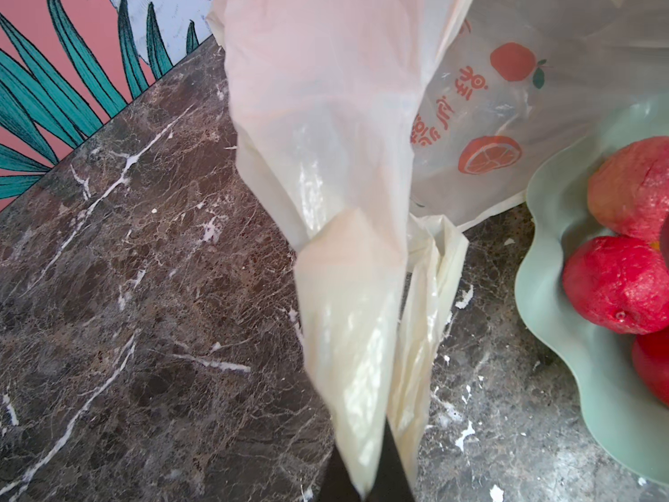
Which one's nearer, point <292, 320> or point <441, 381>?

point <441, 381>

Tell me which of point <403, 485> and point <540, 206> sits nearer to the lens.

point <403, 485>

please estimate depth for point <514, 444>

20.2 cm

